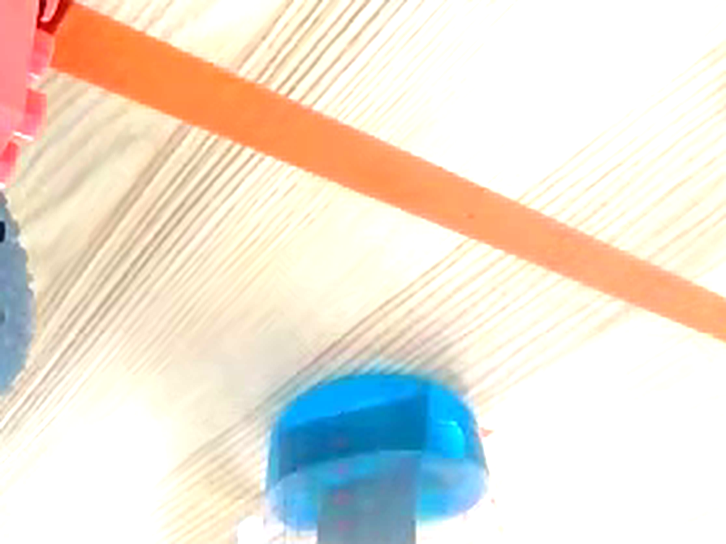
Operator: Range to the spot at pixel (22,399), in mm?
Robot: 363
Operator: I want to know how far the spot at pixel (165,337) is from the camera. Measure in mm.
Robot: 335
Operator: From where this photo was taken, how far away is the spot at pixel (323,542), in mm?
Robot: 323
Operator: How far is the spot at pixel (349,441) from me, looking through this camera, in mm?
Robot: 342
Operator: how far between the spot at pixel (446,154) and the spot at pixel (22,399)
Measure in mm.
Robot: 180
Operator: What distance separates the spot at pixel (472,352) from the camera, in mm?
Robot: 353
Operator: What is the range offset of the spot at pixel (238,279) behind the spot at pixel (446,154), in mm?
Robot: 42
